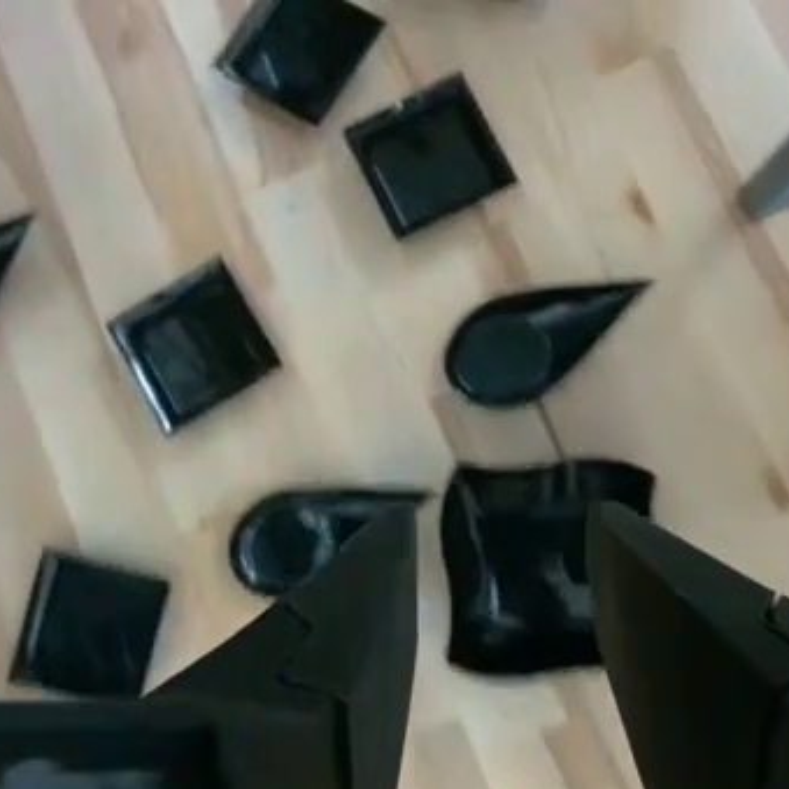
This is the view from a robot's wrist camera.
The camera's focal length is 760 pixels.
Query: Report the horizontal and vertical correction that brings the gripper in line with the deep black square plate @ (429, 152).
Result: 2.0 centimeters to the left, 4.5 centimeters up.
Query: Report the depth value at the deep black square plate @ (429, 152).
Result: 35.5 centimeters.
